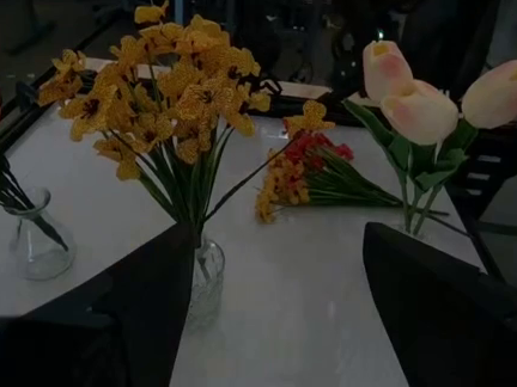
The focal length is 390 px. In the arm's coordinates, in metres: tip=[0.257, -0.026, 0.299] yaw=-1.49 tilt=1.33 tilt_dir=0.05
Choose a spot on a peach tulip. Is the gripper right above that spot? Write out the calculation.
Peach tulip: at (499, 94)
Going straight down, the gripper lands: below the image
Gap right in the image ≈ 0.133 m
Gap up in the image ≈ 0.128 m
Image right, in the arm's axes = (cos(yaw), sin(yaw)) = (cos(-1.49), sin(-1.49)) = (0.081, -0.997)
Image up, in the arm's axes = (-sin(yaw), cos(yaw)) = (0.997, 0.081)
Move = gap right · image right + gap up · image up = 0.133 · (0.081, -0.997) + 0.128 · (0.997, 0.081) = (0.138, -0.122) m
New position = tip + move = (0.257, -0.026) + (0.138, -0.122) = (0.395, -0.148) m
Length of the move = √(0.138² + (-0.122)²) = 0.184 m
Lined up (within 0.02 m)? 0.184 ≥ 0.02, so no
